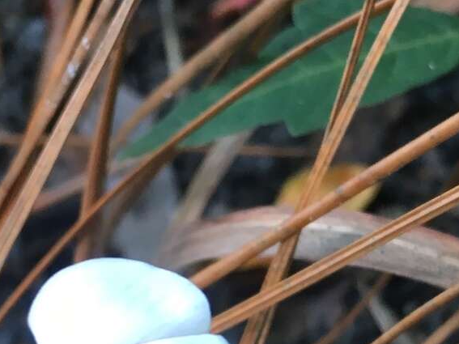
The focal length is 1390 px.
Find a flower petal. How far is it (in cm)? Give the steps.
Position in the image: (112, 310)
Edges: (28, 324), (202, 295)
Apparent size = sqrt((202 - 28)^2 + (324 - 295)^2) = 176 px
Physical size ≈ 1.7 cm
Distance = focal length * physical size / apparent size = 1390 * 1.7 / 176 = 13.4 cm
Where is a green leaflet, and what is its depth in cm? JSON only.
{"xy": [322, 71], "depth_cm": 19.0}
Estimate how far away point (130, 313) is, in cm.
13.3
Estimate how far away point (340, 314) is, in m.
0.26
